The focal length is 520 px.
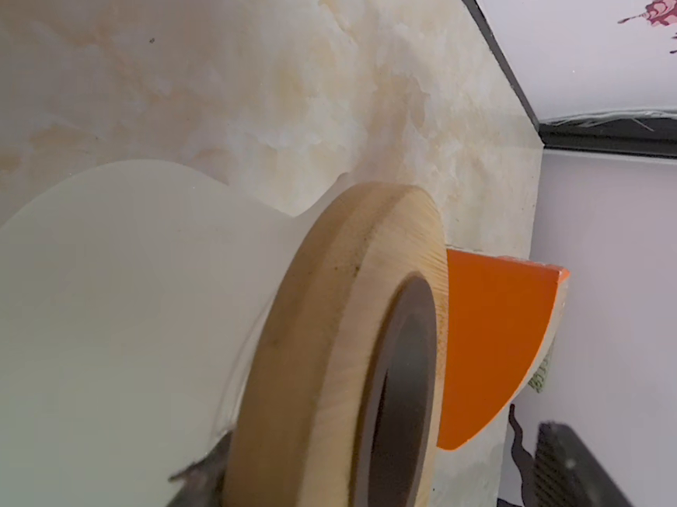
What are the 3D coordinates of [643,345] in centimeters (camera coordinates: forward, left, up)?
(68.2, -41.0, -11.2)

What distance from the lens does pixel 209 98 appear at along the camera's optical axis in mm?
195

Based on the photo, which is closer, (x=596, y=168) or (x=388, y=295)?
(x=388, y=295)

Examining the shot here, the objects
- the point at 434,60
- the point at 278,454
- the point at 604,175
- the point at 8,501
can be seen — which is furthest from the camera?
the point at 604,175

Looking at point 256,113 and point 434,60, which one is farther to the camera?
point 434,60

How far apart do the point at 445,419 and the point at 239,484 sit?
0.557ft

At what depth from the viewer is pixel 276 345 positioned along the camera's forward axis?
9.1 centimetres

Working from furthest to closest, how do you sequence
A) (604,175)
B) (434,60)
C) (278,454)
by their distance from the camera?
(604,175), (434,60), (278,454)

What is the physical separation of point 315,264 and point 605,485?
56 millimetres

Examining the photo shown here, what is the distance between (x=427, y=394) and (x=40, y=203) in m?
0.12

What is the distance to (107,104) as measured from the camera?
163 millimetres

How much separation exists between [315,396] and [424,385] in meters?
0.07

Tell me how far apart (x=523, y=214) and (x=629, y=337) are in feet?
0.72

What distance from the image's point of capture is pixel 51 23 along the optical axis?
145mm

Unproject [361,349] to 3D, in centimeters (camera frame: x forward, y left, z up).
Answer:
(10.0, -0.5, -1.6)

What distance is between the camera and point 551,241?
753mm

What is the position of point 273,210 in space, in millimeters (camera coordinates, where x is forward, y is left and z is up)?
(237, 28, 19)

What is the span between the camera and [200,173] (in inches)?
7.81

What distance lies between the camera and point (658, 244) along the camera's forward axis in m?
0.68

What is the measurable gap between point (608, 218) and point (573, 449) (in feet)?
2.38

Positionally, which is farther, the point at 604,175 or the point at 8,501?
the point at 604,175

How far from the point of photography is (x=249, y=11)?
0.20 metres

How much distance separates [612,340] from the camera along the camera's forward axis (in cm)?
70.2
